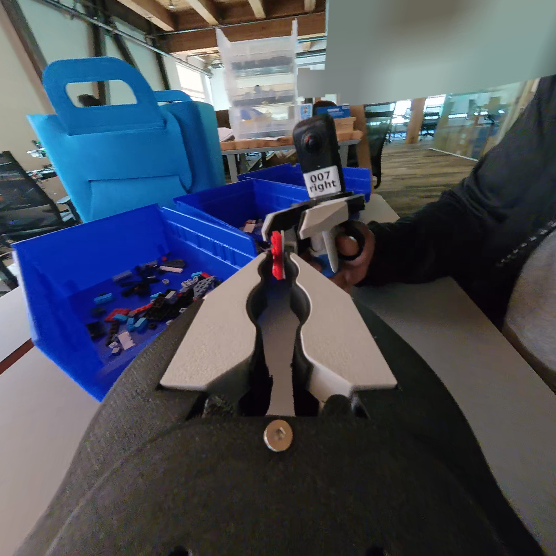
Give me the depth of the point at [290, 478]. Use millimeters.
44 millimeters
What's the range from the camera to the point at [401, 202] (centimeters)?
296.4 centimeters
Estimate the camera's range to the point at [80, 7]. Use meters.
4.082 meters
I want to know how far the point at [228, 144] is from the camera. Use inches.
57.7 inches
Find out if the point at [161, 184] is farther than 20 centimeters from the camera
Yes
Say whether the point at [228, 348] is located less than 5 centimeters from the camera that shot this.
No
